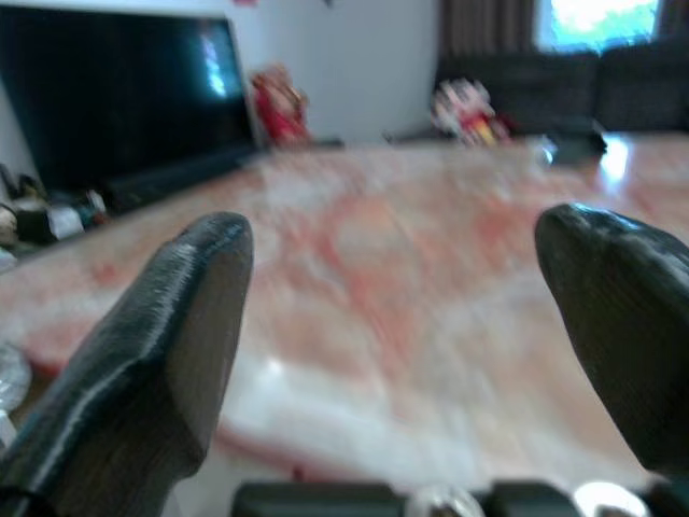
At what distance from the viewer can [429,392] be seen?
27.1 cm

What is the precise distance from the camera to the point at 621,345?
74 millimetres

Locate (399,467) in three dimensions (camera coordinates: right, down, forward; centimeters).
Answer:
(3.0, 11.0, 22.4)

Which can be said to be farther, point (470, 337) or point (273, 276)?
point (273, 276)

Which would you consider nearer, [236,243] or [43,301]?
[236,243]

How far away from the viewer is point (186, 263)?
0.224 ft

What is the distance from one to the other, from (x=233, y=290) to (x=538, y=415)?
22.1 cm

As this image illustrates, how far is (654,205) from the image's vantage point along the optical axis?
1.652 ft

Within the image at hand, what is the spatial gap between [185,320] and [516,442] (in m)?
0.22

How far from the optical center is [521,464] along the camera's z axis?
8.51 inches

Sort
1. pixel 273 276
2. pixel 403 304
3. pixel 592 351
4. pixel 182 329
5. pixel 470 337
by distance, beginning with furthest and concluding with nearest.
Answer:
1. pixel 273 276
2. pixel 403 304
3. pixel 470 337
4. pixel 592 351
5. pixel 182 329

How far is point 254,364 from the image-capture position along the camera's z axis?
1.048 feet

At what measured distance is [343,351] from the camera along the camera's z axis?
1.053 ft

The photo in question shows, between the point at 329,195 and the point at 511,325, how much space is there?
0.46m

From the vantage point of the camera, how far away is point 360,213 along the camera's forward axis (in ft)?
2.01

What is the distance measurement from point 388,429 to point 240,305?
186 mm

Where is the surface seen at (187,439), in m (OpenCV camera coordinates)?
(-0.024, 0.029, 0.068)

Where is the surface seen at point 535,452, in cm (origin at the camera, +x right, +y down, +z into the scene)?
(9.9, 10.1, 22.1)

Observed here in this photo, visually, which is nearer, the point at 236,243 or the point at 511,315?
the point at 236,243

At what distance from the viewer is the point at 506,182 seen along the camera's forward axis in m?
0.67

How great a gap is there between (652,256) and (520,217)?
19.18 inches

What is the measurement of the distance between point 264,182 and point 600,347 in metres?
0.85

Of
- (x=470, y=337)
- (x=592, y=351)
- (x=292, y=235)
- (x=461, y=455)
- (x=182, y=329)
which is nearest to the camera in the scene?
(x=182, y=329)
